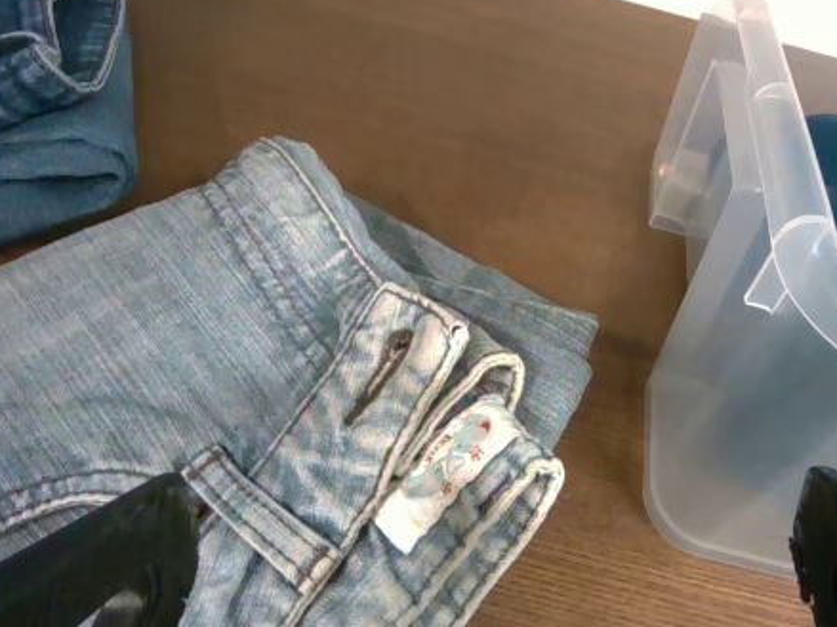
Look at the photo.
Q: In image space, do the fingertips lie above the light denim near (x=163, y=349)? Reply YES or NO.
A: NO.
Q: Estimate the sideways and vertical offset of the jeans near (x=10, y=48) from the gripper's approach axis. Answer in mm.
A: Shift 185 mm left and 51 mm up.
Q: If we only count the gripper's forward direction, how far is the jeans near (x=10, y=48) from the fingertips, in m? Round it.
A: About 0.18 m along the axis.
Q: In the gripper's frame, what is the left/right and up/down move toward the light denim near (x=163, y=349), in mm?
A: Move 104 mm left and 30 mm down.
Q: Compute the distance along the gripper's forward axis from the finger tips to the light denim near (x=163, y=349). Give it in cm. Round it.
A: 9 cm along the approach axis.
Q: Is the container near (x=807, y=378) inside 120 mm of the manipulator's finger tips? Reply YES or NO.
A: YES.
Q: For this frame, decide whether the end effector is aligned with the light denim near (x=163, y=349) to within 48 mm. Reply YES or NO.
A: NO.
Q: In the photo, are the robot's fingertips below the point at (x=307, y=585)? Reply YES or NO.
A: NO.
